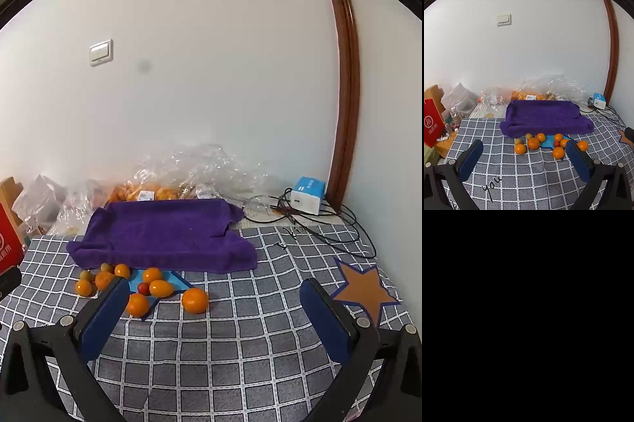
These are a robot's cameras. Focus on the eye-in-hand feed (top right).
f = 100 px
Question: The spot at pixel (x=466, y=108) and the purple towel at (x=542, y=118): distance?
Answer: They're about 49.8 cm apart.

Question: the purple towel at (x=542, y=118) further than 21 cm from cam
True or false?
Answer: True.

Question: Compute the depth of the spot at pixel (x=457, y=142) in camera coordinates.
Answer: 28.8 cm.

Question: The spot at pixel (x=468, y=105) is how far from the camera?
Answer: 58.1 cm, roughly.

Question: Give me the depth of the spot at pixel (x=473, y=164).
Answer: Roughly 7.1 cm from the viewpoint.

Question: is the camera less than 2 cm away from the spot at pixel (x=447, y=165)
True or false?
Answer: False.

